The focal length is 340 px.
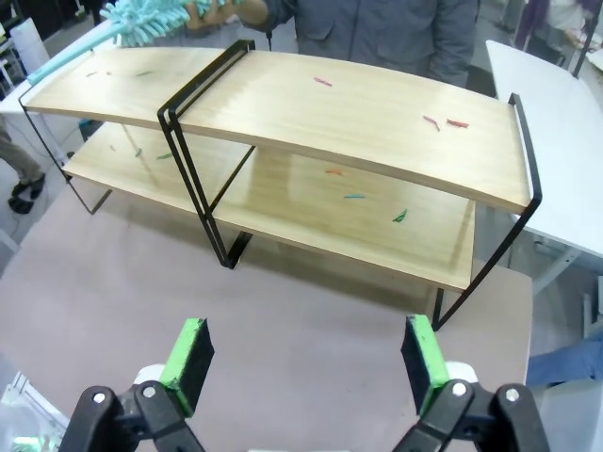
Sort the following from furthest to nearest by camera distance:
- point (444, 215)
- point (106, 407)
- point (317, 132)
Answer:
1. point (444, 215)
2. point (317, 132)
3. point (106, 407)

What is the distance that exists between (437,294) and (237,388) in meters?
0.395

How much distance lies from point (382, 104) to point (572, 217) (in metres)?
0.668

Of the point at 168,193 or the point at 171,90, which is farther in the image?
the point at 168,193

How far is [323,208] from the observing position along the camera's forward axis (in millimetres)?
517

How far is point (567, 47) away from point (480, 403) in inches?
113.96

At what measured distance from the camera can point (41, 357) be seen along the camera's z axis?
21.03 inches

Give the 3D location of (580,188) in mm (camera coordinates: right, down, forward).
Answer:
(783, -124, 720)

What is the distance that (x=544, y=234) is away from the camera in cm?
65.0

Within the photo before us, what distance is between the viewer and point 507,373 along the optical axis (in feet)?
1.635

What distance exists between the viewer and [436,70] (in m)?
0.740

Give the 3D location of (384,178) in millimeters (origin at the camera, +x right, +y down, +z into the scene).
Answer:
(138, -90, 549)

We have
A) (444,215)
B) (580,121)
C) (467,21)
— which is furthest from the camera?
(580,121)

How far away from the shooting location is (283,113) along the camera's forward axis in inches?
14.39

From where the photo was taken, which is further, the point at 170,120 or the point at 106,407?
the point at 170,120

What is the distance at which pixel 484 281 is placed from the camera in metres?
0.606

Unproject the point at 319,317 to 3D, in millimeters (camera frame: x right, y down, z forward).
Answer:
(32, 149, 585)

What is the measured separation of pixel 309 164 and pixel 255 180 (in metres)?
0.096

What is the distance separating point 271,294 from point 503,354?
1.470 feet

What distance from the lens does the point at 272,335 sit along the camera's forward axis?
0.569m

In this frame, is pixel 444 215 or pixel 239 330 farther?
pixel 239 330

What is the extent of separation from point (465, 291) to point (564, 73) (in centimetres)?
146.5

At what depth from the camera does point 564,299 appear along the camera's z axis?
1238 mm
